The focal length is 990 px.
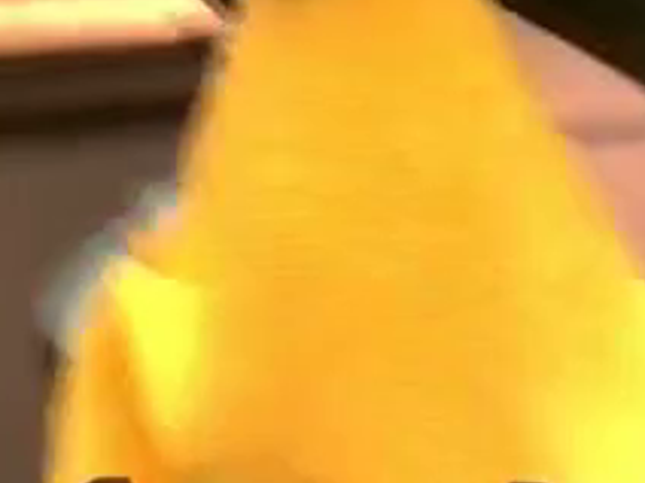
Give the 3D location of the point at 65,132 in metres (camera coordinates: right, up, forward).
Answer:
(-0.148, 0.062, 0.567)

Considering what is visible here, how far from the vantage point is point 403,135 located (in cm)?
12.9

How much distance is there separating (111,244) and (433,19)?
1.268ft

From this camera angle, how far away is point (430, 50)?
0.12 meters

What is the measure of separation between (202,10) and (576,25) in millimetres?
619

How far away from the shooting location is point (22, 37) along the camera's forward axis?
0.63m

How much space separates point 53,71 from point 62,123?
4.3 cm

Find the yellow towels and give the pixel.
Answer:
[409, 311]

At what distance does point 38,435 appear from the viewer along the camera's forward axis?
0.38 metres

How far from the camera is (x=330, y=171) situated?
133 mm

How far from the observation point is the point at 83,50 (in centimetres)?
62.0

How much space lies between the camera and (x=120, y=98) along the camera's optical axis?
589 mm

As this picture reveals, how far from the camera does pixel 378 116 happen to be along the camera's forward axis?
129 mm

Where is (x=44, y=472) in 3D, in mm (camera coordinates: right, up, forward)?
(-107, -88, 365)
